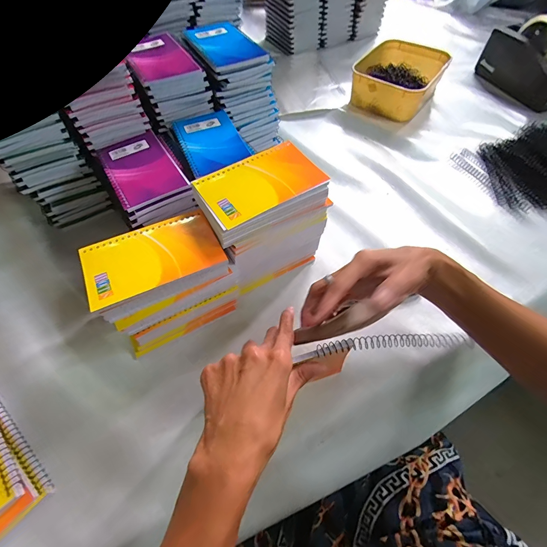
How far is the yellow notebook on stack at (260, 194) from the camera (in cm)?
34.2
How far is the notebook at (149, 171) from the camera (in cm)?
40.5
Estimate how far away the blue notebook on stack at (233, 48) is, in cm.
47.6
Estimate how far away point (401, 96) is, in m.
0.636
